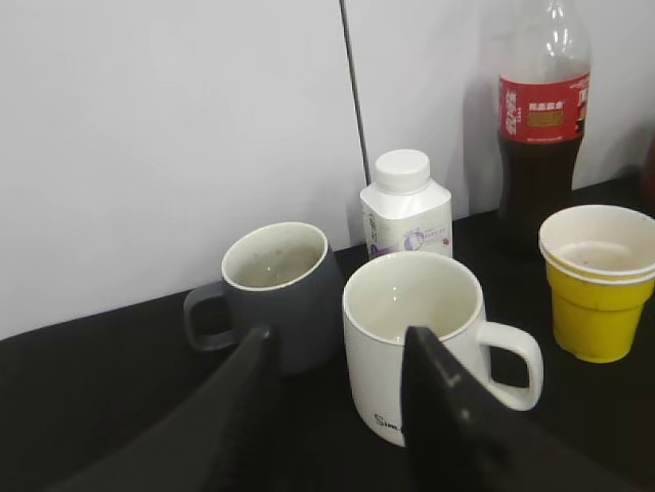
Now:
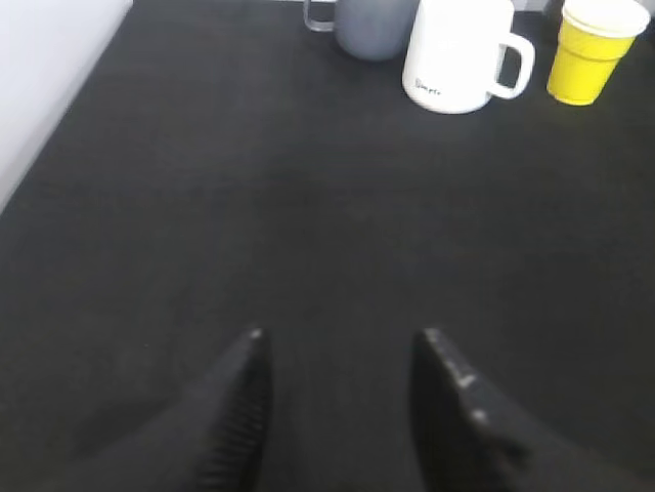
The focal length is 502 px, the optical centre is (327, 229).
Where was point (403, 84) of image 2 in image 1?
[357, 410]
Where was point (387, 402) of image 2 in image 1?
out of view
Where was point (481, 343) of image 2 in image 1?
out of view
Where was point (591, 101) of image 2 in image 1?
[624, 355]
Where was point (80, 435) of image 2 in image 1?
out of view
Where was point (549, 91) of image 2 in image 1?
[561, 346]
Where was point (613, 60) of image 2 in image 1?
[639, 306]
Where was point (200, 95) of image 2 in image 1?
out of view
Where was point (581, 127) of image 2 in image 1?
[643, 411]
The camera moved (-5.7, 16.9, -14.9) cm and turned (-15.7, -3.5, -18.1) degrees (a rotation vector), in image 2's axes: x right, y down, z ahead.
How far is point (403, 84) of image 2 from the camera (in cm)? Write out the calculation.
In image 1: (357, 410)
Lens distortion: small
Without the rotation = (357, 410) rotated by (15.7, 3.5, 18.1) degrees = (351, 273)
Shift in y = 273 − 84 = 189 px
Pixels from centre = 273 − 229 = 44 px
Depth = (focal length × move down − pixels from centre × move ahead) ÷ shift = (502 × 16.9 − 44 × (-14.9)) ÷ 189 = (8483.8 − (-655.6)) ÷ 189 = 9139.4 ÷ 189 = 48.4 cm
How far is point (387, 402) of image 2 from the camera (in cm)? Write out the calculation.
In image 1: out of view, so can't triangulate
Depth by eye ≈ 28.2 cm
